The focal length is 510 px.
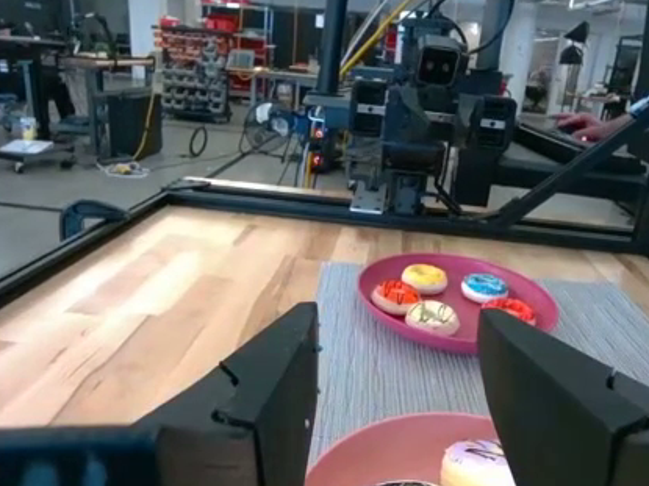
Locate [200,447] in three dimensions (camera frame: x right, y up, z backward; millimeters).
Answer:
(-10, -17, -44)

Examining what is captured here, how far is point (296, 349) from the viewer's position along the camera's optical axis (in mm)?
83

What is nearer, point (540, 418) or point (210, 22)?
point (540, 418)

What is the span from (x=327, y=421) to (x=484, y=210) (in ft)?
1.700

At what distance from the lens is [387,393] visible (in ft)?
1.221

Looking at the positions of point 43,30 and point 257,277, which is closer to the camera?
point 257,277

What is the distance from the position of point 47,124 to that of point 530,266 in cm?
369.0

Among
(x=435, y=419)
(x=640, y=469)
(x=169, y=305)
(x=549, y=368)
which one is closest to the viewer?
(x=640, y=469)

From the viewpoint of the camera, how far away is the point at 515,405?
0.087 m

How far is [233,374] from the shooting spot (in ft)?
0.243

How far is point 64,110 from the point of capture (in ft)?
12.282

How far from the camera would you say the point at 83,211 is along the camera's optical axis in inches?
24.21

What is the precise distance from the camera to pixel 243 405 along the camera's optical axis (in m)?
0.064

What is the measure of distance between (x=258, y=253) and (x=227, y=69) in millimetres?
4043

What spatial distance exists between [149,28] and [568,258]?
458.0cm

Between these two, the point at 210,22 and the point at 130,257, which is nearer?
the point at 130,257

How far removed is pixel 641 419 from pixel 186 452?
54mm

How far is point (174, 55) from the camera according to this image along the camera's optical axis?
4290 mm

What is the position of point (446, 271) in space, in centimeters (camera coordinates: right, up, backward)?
(13.8, -3.2, -56.3)

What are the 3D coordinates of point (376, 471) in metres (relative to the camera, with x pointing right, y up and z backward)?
(0.029, -0.125, -0.275)

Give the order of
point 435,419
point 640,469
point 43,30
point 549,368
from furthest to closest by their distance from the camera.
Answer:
point 43,30
point 435,419
point 549,368
point 640,469

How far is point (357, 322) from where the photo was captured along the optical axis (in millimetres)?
465

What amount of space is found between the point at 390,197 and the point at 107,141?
319.0 cm
